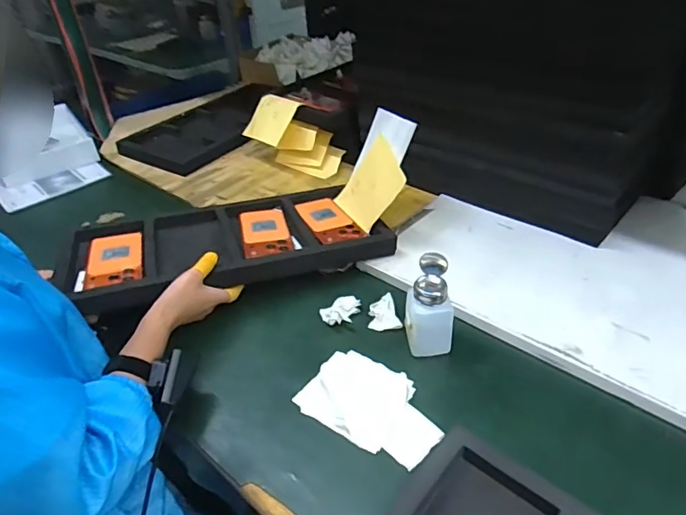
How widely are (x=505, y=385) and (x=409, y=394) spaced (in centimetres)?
11.9

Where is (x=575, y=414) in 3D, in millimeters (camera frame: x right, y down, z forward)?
(258, 174, 545)

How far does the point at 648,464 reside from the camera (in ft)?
1.62

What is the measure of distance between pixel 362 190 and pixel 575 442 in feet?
1.50

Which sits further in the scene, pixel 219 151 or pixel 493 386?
pixel 219 151

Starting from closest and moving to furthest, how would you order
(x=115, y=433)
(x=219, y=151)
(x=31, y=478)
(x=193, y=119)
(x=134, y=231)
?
(x=31, y=478)
(x=115, y=433)
(x=134, y=231)
(x=219, y=151)
(x=193, y=119)

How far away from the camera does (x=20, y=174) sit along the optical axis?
2.882ft

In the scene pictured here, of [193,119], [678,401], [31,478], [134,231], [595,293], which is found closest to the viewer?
[31,478]

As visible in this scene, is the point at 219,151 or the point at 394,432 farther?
the point at 219,151

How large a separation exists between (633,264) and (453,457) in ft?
1.36

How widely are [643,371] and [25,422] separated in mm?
612

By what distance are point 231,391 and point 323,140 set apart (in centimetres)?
53.0

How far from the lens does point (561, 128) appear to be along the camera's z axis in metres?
0.75

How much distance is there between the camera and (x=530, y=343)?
0.60 m

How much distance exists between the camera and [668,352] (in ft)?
1.87

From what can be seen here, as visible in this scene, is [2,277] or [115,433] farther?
[115,433]

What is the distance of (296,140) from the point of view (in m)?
0.93

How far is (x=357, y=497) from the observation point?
0.49 meters

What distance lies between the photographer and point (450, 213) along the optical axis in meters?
0.83

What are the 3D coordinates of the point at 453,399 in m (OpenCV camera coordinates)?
(0.131, 0.168, 0.583)

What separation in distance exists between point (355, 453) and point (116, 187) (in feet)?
2.23

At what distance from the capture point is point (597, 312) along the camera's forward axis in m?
0.63

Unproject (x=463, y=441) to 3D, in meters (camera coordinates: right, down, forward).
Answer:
(0.121, 0.185, 0.494)
